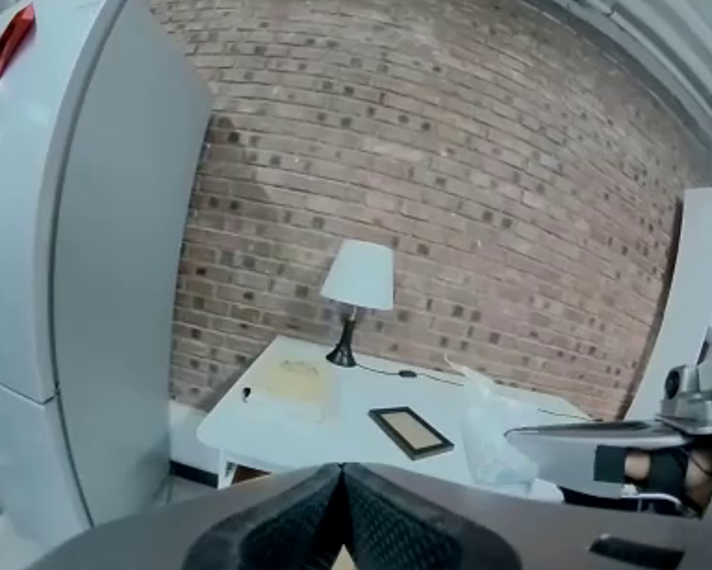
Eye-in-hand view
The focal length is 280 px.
> How do the spot at pixel (366, 71) and the spot at pixel (82, 374) compare, which is closer to the camera?
the spot at pixel (82, 374)
> closer to camera: the spot at pixel (80, 305) or the spot at pixel (470, 411)?
the spot at pixel (470, 411)
> I want to know how far the spot at pixel (162, 407) is from the camera. [centimetres]
81.9 cm
> Estimate the camera's range to the spot at pixel (269, 132). [centimetres]
88.9 cm
